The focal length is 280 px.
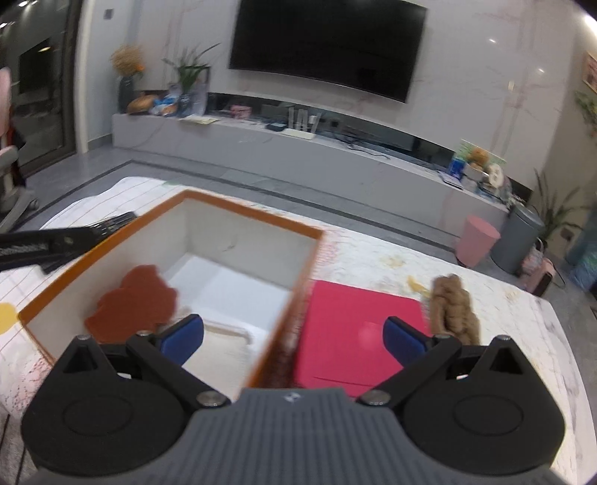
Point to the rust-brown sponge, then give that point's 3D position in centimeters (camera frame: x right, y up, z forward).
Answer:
(134, 302), at (-17.6, -5.7, 26.7)

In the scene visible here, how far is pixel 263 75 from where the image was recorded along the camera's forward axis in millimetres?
1640

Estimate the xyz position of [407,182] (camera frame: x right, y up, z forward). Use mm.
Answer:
(673, 409, 1548)

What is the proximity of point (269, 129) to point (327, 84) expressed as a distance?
1.614ft

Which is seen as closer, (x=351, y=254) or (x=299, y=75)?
(x=351, y=254)

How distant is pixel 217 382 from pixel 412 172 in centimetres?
159.8

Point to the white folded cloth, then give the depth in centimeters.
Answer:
(224, 347), 28.4 centimeters

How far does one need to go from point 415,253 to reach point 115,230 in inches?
23.40

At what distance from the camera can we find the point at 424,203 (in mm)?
1581

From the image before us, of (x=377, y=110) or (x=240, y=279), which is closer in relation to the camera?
(x=240, y=279)

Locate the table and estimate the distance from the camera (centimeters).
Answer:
[504, 328], 40.7 centimeters

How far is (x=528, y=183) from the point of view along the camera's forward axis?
4.822ft

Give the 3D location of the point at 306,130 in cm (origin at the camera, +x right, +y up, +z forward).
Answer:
(7.3, 79.9, 172.2)

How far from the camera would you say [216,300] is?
0.366 meters

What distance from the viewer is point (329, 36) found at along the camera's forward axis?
4.291 ft

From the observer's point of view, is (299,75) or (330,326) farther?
(299,75)

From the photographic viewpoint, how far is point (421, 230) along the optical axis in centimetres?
158.3

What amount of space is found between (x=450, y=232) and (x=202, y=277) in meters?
1.692

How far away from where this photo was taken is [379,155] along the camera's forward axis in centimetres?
162.0

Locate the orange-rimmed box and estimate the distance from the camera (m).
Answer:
(239,215), 0.366 m

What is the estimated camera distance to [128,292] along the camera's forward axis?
0.269 metres
